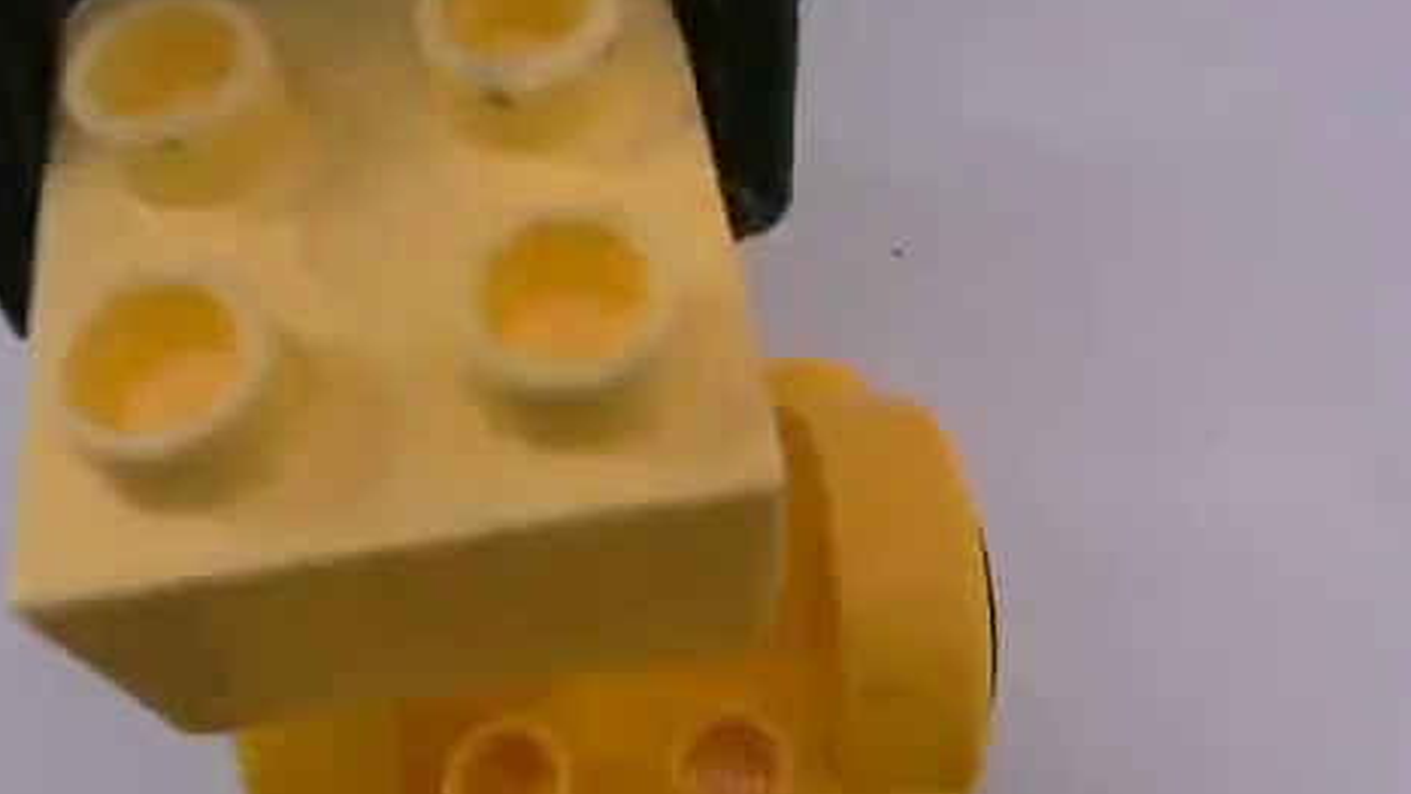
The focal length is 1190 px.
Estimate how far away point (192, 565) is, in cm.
4.9
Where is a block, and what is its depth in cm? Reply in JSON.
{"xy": [401, 419], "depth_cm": 5.0}
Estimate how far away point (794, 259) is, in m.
0.15
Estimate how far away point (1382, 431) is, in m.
0.13
